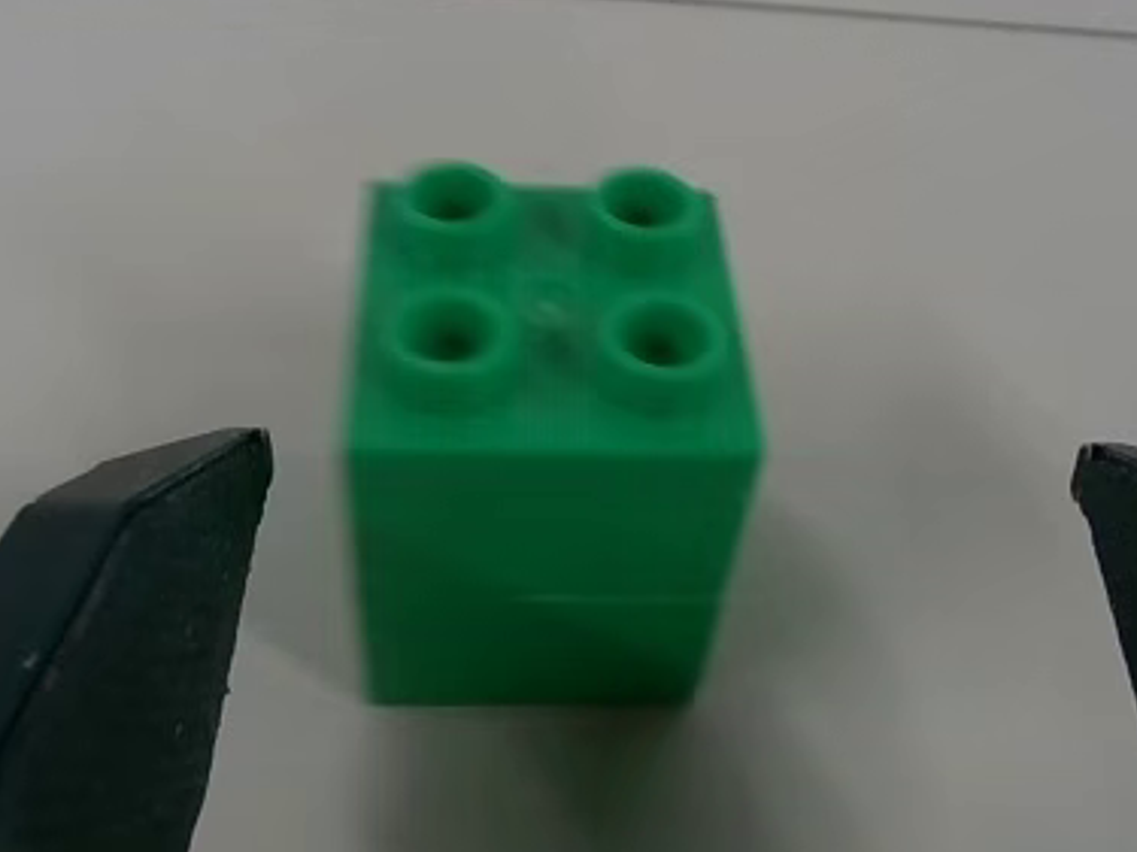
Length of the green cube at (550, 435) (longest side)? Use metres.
about 0.051m
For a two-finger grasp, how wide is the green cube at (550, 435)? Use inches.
about 1.3in
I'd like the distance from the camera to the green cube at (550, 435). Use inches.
about 3.8in
